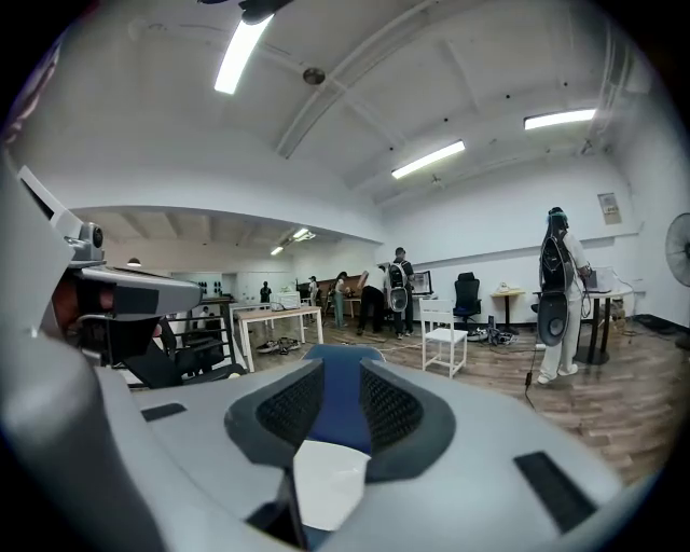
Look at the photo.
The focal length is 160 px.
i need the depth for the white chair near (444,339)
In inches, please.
around 55.1 inches
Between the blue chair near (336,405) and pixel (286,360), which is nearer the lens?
the blue chair near (336,405)
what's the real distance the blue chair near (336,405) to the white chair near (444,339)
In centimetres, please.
around 139.7 centimetres
